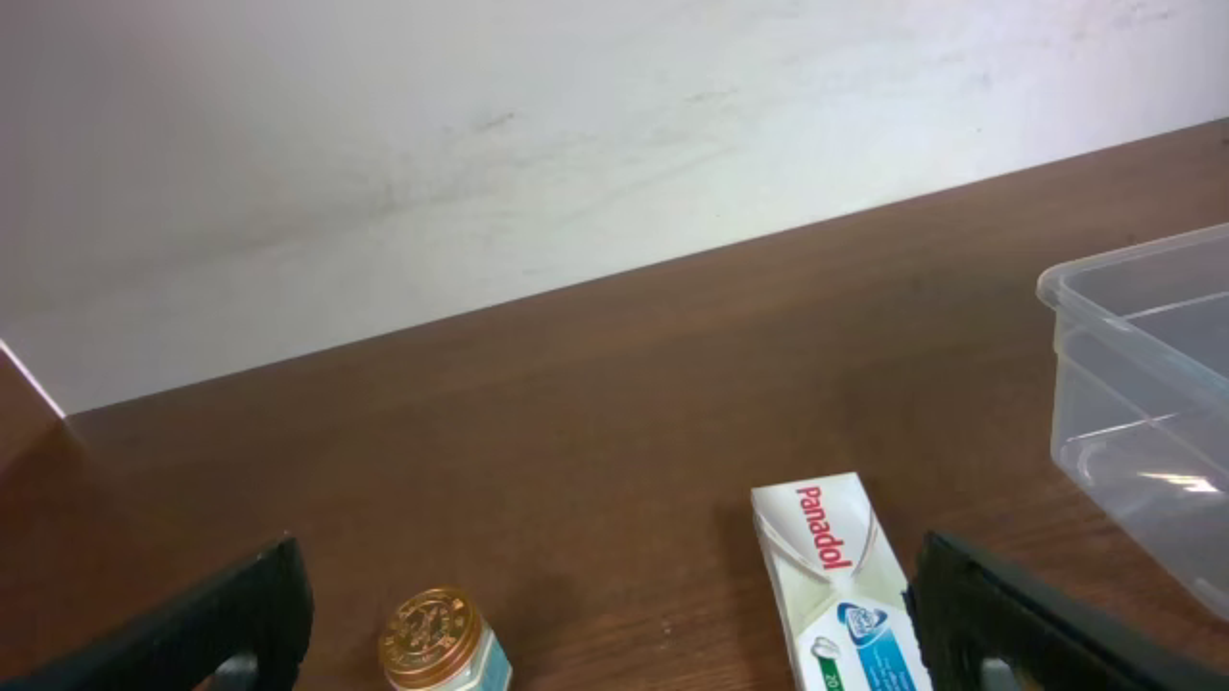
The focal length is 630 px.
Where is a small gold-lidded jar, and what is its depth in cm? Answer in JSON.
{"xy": [442, 653], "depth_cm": 23.0}
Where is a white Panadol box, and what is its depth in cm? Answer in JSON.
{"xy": [834, 569], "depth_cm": 25.0}
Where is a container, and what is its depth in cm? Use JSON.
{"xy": [1137, 298], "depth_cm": 27.7}
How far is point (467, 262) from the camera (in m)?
0.623
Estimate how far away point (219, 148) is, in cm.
55.4
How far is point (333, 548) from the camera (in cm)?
37.7
